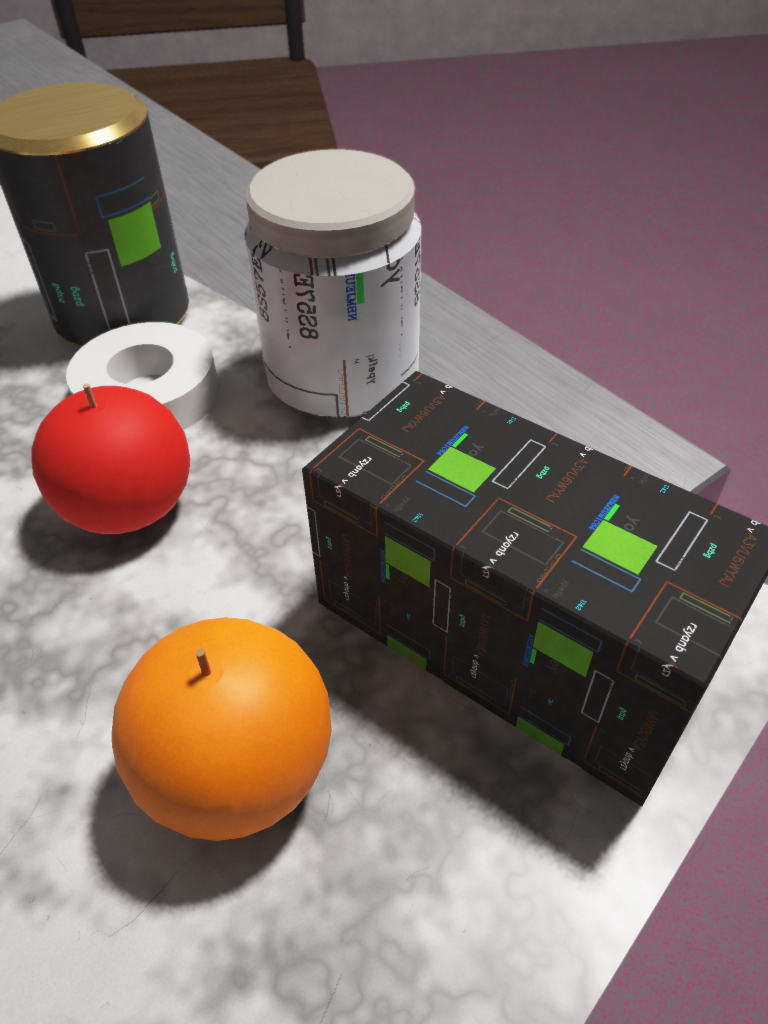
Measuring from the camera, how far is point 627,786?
25.4 cm

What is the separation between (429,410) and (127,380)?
19.8 cm

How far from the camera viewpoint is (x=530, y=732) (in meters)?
0.27

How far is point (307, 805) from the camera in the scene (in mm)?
259

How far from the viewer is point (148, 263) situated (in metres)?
0.40

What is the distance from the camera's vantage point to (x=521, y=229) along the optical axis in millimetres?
1951

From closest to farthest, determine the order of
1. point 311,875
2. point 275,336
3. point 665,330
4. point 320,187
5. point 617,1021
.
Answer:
1. point 311,875
2. point 320,187
3. point 275,336
4. point 617,1021
5. point 665,330

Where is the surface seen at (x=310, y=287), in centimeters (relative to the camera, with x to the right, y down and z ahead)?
(-3.0, -9.2, 33.0)

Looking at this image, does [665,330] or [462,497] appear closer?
[462,497]

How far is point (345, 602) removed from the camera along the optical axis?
29.8 cm

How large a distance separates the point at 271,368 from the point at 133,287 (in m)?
0.09

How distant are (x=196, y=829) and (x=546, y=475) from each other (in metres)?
0.15

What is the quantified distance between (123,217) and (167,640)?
23.2 centimetres

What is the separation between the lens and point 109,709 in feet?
0.93

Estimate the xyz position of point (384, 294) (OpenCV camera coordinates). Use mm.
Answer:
(0, -91, 340)

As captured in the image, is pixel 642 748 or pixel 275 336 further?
pixel 275 336

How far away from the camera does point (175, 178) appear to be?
1.870 ft
